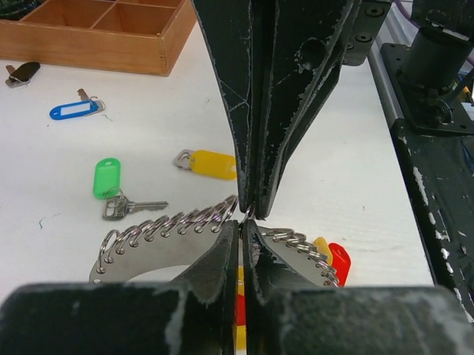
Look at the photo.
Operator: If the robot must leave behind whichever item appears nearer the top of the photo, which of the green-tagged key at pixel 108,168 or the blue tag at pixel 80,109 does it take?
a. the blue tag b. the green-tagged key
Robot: b
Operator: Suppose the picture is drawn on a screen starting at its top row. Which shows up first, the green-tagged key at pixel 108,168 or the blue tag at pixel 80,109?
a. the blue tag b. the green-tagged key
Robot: a
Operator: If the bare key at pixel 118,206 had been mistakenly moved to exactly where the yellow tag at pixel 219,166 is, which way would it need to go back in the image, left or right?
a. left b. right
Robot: a
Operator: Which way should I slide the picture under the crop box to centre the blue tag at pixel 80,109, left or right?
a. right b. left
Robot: a
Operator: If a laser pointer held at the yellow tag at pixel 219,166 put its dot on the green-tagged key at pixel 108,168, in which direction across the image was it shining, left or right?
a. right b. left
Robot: b
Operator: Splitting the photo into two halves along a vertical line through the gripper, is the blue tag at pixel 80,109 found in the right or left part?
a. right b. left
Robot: b
